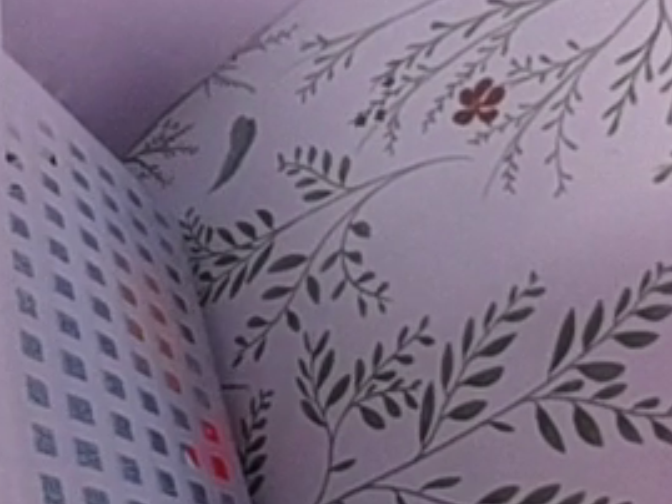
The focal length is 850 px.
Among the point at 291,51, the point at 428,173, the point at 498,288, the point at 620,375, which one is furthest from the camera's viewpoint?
the point at 291,51

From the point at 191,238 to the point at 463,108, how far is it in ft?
0.34

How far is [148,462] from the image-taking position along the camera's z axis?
0.18 m

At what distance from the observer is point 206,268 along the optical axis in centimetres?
27.4

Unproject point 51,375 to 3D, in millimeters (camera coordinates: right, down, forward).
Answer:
(-58, 24, 164)

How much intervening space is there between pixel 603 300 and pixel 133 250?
12.5 cm

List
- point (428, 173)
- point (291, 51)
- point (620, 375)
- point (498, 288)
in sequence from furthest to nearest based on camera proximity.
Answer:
point (291, 51) → point (428, 173) → point (498, 288) → point (620, 375)

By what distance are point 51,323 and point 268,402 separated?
0.08m

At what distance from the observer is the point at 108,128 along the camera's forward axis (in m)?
0.31

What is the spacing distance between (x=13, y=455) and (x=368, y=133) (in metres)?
0.15

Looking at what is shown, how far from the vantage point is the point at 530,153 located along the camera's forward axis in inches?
8.26

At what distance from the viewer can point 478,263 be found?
8.26 inches

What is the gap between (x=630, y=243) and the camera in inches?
7.30

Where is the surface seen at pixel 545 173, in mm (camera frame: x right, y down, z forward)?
(51, -20, 205)

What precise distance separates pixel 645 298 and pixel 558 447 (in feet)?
0.13

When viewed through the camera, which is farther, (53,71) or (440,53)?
(53,71)

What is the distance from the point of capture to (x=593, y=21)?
210 millimetres

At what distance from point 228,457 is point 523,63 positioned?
131mm

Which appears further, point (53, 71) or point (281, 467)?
point (53, 71)

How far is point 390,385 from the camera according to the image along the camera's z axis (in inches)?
8.47

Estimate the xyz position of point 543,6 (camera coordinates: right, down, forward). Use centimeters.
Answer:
(5.5, -6.8, 22.1)

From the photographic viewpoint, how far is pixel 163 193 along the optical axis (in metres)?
0.30

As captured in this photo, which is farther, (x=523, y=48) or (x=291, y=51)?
(x=291, y=51)
